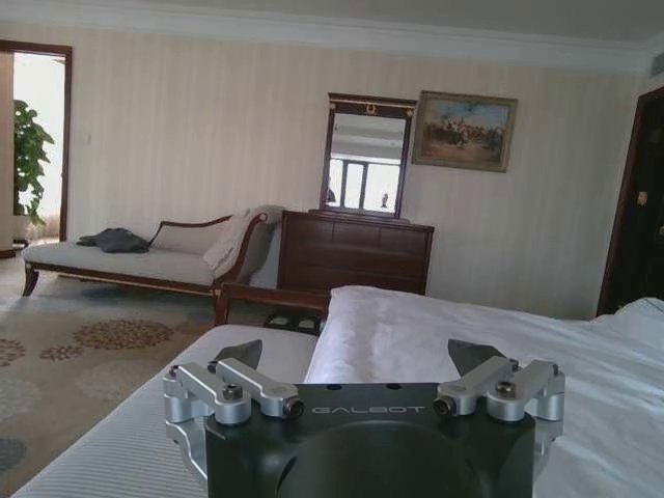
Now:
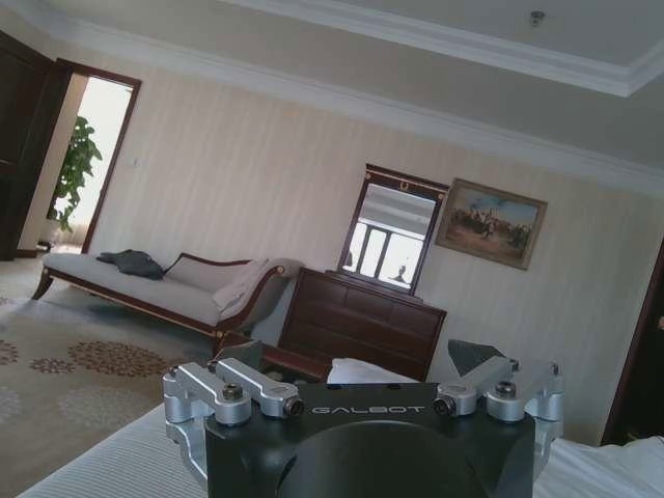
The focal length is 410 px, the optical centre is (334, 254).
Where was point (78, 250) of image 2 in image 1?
[56, 240]
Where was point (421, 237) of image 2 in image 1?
[397, 161]
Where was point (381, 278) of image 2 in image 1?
[365, 208]
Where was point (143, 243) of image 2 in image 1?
[120, 219]
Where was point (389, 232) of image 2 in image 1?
[365, 164]
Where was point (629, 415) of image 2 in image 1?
[618, 291]
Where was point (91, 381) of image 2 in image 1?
[103, 359]
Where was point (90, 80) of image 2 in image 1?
[16, 56]
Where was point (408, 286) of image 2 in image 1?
[393, 210]
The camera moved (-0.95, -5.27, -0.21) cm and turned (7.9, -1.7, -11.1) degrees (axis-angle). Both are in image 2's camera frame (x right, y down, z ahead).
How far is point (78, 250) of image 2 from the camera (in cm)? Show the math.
Same point in image 1: (56, 240)
Lens distortion: small
With the camera's turn undone = (56, 240) rotated by (-7.9, 1.7, 11.1) degrees = (77, 245)
Parallax in y = 245 - 250 = -5 px, too small to triangulate
Depth ~ 476.2 cm
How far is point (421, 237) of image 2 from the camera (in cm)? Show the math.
Same point in image 1: (397, 161)
Lens distortion: small
With the camera's turn undone = (397, 161) rotated by (-7.9, 1.7, 11.1) degrees = (419, 233)
Parallax in y = 233 - 237 = -4 px, too small to triangulate
Depth ~ 351.0 cm
